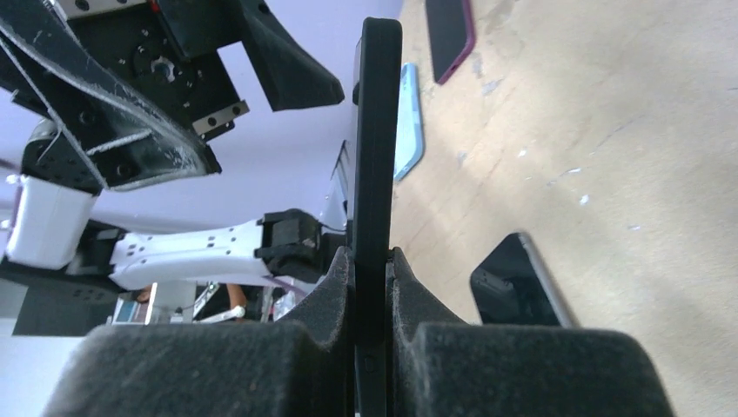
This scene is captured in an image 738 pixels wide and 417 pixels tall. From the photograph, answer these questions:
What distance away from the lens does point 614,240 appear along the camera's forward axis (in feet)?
0.701

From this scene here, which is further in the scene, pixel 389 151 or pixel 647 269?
pixel 647 269

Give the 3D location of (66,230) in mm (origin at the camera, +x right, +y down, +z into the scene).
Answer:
(-318, 16, 384)

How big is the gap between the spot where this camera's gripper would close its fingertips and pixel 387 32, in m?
0.082

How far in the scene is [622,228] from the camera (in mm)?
210

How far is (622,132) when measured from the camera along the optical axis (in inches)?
8.58

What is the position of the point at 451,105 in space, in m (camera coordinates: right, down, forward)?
(0.080, -0.117, 0.403)

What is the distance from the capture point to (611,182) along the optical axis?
22.1 centimetres

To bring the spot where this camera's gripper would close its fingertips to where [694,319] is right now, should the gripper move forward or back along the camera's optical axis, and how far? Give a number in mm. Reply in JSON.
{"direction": "forward", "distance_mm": 23}

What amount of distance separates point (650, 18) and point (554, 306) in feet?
0.580

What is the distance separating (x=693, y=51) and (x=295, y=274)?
432 millimetres

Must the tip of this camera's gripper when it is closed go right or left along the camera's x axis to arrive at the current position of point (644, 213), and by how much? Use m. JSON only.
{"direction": "right", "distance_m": 0.145}

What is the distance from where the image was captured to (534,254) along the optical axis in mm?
264

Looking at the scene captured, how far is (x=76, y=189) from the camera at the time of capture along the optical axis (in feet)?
1.085

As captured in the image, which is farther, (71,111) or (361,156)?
(71,111)

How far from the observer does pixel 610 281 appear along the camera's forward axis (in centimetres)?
21.2

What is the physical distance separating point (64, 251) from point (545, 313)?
0.486 metres

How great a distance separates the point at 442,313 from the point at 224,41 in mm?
239

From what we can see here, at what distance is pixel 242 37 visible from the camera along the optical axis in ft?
0.807

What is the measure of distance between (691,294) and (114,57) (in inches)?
12.71

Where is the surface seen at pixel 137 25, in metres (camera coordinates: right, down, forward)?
(-0.139, -0.110, 0.217)

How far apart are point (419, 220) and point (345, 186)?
1.001 feet

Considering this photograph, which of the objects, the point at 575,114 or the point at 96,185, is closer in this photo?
the point at 575,114

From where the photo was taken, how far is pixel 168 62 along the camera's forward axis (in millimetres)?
232

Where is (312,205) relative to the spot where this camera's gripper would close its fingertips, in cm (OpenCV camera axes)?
(-14.0, -3.6, 70.1)

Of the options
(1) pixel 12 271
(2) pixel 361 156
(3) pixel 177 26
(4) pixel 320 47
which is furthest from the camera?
(4) pixel 320 47

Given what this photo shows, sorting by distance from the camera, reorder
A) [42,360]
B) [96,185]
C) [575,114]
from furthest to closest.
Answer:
1. [42,360]
2. [96,185]
3. [575,114]
